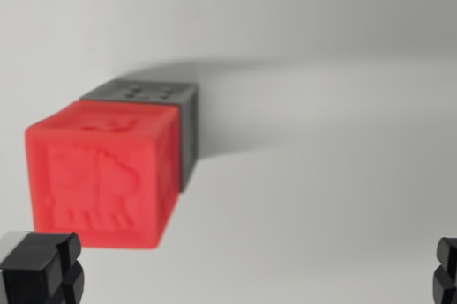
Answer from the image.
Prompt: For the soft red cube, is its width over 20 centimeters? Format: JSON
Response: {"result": false}

